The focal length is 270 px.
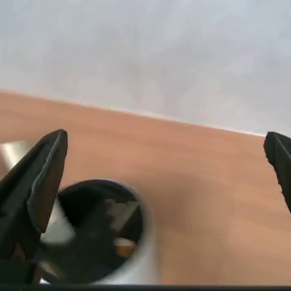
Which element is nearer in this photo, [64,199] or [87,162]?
[64,199]

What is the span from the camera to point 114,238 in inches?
12.68

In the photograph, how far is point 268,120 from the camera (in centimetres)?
69.9

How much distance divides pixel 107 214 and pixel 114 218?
0.01m

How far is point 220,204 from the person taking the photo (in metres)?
0.60

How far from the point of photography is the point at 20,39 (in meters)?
0.83

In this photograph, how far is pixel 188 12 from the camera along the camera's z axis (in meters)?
0.61

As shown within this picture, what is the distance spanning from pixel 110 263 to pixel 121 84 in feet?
1.95

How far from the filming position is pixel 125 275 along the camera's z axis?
0.29 m

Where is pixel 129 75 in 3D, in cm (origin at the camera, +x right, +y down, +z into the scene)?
(-4.6, -20.3, 76.7)

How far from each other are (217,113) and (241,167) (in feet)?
0.55

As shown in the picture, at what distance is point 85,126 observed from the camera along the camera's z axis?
0.86 m

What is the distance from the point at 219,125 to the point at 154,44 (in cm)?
29.0

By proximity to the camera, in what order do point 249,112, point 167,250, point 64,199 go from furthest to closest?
point 249,112 → point 167,250 → point 64,199

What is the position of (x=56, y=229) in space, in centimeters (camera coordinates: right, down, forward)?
(-11.2, 10.5, 33.1)

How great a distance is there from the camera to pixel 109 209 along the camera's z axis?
0.36m

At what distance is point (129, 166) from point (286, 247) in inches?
16.05

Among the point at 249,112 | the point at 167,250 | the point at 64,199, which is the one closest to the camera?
the point at 64,199

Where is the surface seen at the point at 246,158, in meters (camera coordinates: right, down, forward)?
(0.268, 0.033, 0.702)

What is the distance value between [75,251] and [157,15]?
0.56 metres

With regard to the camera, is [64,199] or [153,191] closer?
[64,199]

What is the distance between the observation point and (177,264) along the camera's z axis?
19.34 inches

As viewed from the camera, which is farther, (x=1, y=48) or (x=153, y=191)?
(x=1, y=48)
